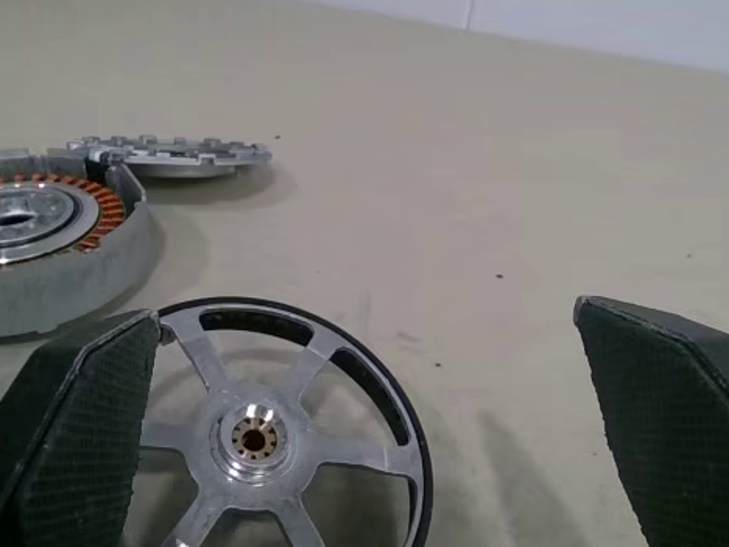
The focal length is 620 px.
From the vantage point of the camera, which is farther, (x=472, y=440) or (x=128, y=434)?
(x=472, y=440)

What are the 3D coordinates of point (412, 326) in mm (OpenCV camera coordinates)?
(16, 18, 208)

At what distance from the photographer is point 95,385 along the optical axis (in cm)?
7.3

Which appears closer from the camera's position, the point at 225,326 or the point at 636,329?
the point at 636,329

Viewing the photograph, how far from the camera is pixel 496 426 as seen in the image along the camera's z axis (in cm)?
17.3

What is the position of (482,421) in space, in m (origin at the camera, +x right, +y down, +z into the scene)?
(0.033, 0.042, 0.174)

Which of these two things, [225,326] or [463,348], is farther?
[463,348]

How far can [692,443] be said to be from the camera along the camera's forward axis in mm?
74

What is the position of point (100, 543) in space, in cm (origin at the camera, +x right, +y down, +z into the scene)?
(-3.3, 3.4, 7.2)

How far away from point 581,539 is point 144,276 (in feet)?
0.539

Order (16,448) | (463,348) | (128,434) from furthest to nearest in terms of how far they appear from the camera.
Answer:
(463,348) → (128,434) → (16,448)

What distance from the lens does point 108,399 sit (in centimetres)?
7.7

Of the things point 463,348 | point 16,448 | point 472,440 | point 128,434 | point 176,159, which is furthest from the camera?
point 176,159

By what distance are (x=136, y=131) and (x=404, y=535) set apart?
0.873ft

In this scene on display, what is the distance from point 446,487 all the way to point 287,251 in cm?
11.8

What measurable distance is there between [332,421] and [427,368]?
40 mm

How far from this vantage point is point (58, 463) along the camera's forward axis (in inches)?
2.45

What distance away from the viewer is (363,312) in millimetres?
212

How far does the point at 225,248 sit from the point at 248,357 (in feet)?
0.231

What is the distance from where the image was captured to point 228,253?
9.27 inches

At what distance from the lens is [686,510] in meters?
0.075

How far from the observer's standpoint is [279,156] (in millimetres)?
311

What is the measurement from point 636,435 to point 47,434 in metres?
0.075
